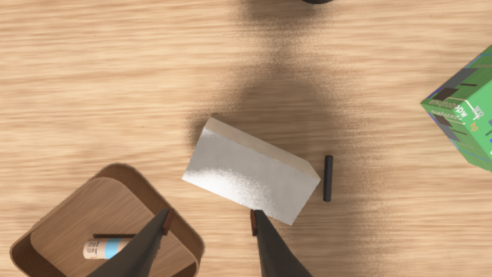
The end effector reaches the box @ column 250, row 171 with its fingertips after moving 1.0in to the right, 0.1in up and 1.9in forward.
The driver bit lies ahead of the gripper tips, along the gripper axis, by 3.1in.
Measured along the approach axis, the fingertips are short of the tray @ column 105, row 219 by 3.4in.
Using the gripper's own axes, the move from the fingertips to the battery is 4.2in to the left, 3.4in down and 2.8in forward.
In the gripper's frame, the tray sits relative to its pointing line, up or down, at 2.6in down.
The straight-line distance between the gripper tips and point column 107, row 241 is 6.1in.
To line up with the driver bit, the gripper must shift right.
